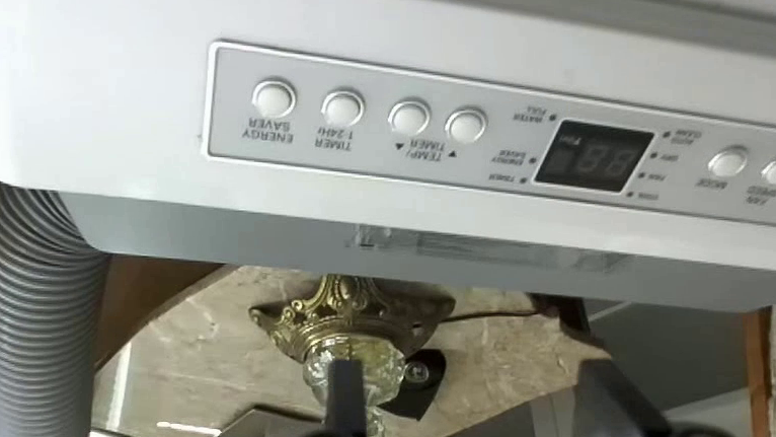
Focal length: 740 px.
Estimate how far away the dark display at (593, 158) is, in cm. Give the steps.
Actual size ≈ 2.7 cm
Edge pixels: (589, 188), (598, 125)
Size in pixels = √((598 - 589)² + (188 - 125)²) = 64 px
Distance from the camera = focal length · actual size / size in pixels = 740 · 2.7 / 64 = 31.2 cm
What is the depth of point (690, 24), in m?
0.27
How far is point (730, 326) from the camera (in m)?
1.34
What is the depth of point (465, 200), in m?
0.31
